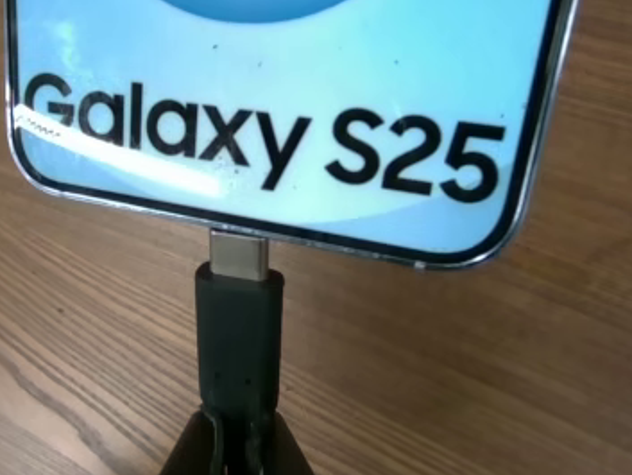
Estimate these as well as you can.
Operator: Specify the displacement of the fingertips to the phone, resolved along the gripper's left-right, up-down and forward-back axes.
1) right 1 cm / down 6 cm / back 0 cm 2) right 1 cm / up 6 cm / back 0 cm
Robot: 2) right 1 cm / up 6 cm / back 0 cm
